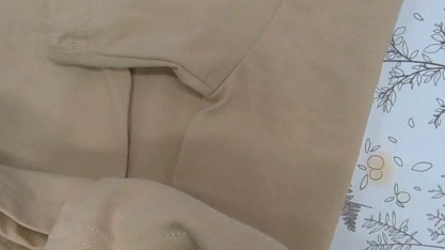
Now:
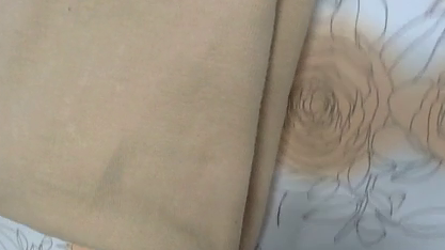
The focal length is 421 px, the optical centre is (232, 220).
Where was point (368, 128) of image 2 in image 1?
out of view
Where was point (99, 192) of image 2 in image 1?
out of view
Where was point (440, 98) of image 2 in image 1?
out of view
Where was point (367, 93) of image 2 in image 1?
out of view
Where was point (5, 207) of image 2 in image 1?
out of view
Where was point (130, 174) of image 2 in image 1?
out of view
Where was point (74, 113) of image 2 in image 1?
out of view
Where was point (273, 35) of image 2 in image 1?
out of view
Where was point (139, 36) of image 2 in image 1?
out of view
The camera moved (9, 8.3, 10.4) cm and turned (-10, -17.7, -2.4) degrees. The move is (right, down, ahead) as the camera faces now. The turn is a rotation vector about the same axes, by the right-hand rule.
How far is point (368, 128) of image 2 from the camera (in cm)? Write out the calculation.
In image 1: out of view, so can't triangulate
Estimated depth: about 12.3 cm
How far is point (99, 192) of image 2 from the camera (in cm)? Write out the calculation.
In image 1: out of view, so can't triangulate
Estimated depth: about 15.9 cm
